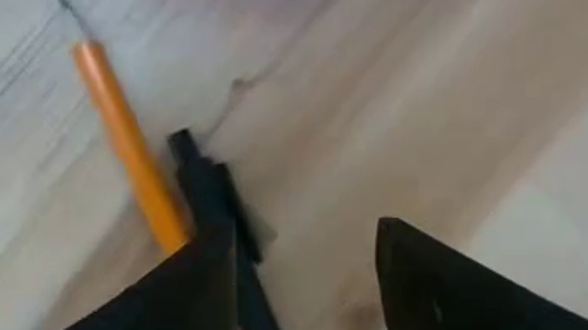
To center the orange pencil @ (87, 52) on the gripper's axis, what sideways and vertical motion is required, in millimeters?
57 millimeters to the left and 30 millimeters up
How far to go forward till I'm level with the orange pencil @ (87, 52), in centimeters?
4.8 centimeters
